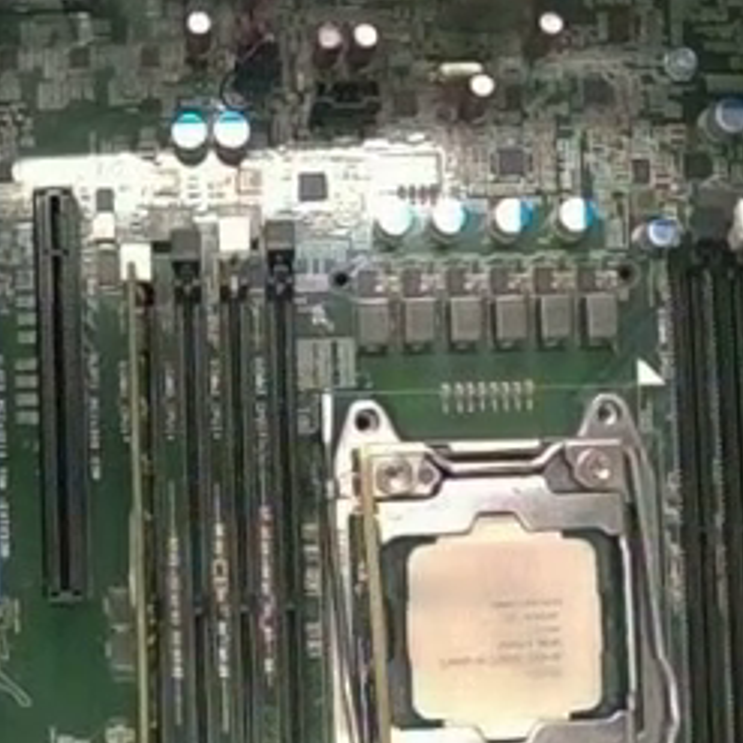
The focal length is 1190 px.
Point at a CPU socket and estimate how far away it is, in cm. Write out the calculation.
Location: (491, 567)
Edge pixels: (329, 623), (660, 619)
Size in the image = sqrt((660 - 329)^2 + (623 - 619)^2) = 331 px
Actual size: about 7.5 cm
Depth = focal length * actual size / size in the image = 1190 * 7.5 / 331 = 27.0 cm
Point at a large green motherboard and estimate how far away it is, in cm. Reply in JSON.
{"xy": [163, 365], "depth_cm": 26.4}
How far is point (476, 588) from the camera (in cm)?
26.3
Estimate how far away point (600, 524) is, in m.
0.266
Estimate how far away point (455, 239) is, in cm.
27.1
